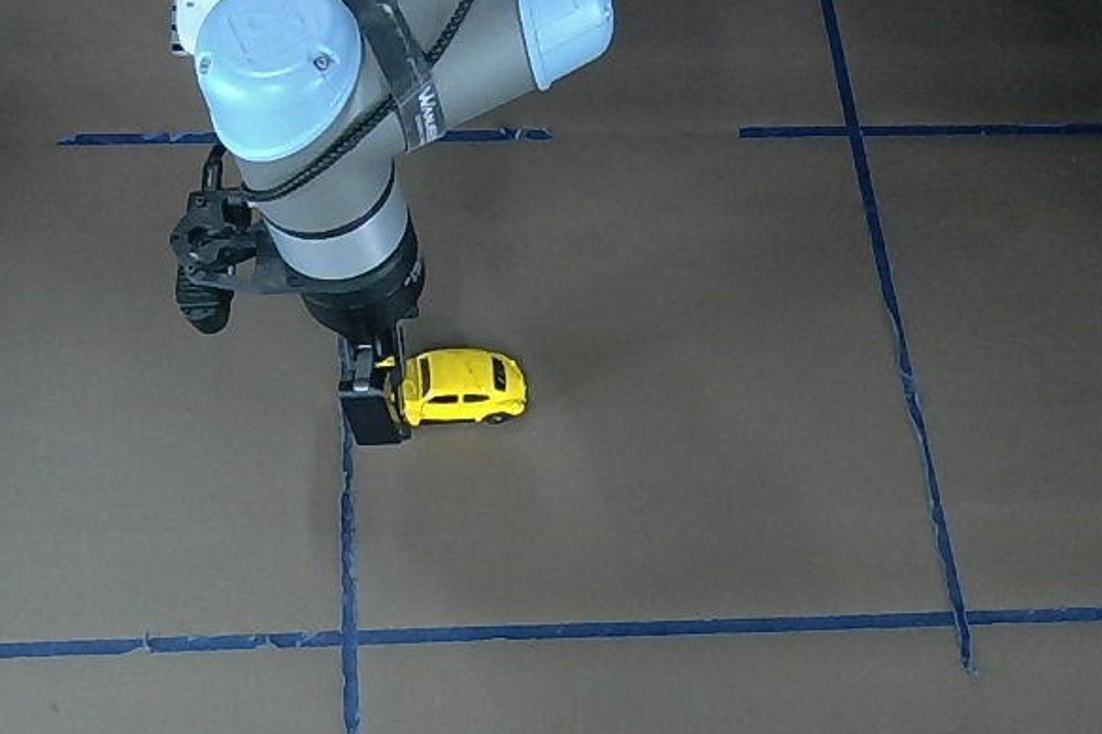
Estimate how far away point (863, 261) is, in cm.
97.1
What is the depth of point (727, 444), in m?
0.90
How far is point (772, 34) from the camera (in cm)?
106.0
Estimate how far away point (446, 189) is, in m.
0.97
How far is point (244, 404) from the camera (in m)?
0.90
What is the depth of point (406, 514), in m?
0.87
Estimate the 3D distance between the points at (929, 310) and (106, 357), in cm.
59.7
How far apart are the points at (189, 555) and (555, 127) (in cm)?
44.0
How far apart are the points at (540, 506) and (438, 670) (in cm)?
13.4
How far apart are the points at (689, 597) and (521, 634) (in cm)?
11.4
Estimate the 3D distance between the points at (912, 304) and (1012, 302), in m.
0.07
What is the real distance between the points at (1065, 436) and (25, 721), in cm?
72.8
